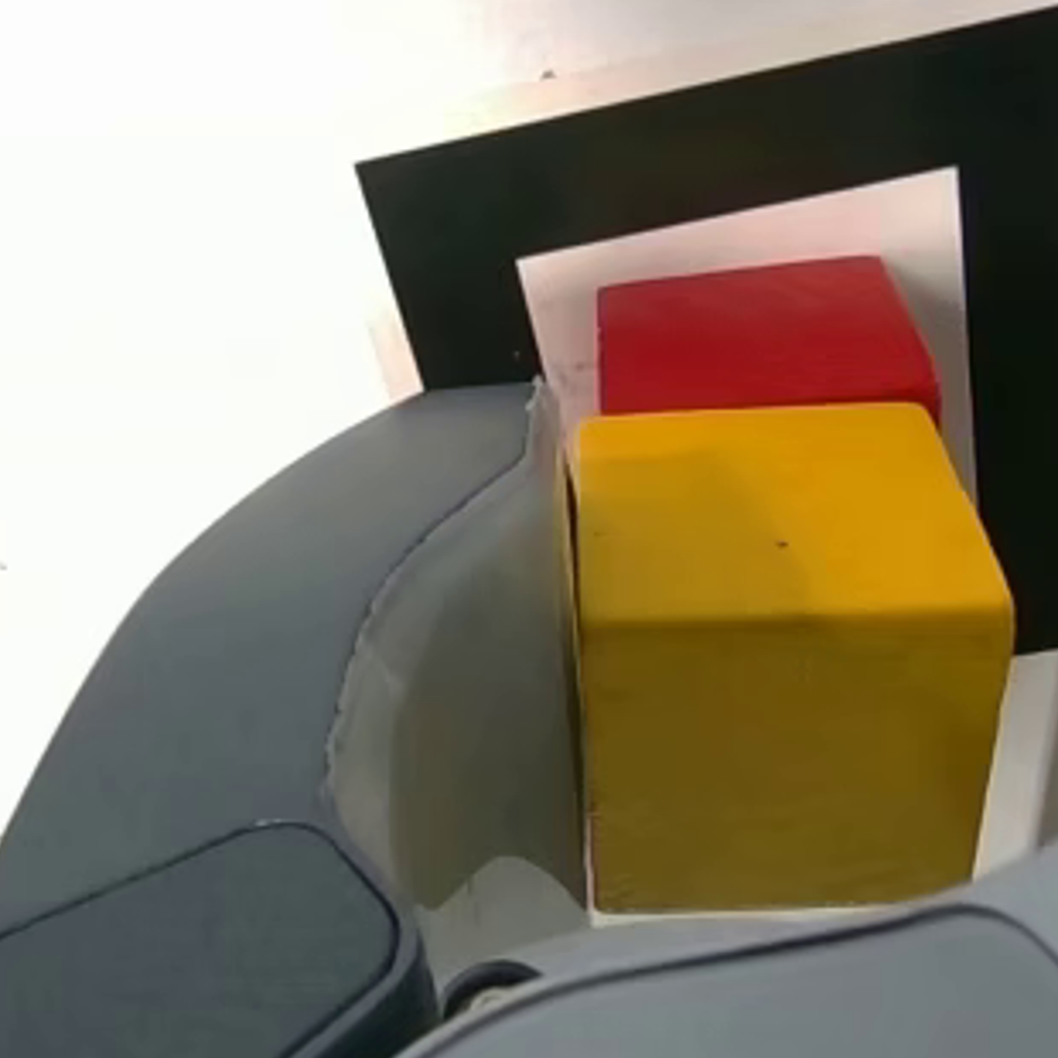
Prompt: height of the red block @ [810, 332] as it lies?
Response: about 0.039 meters

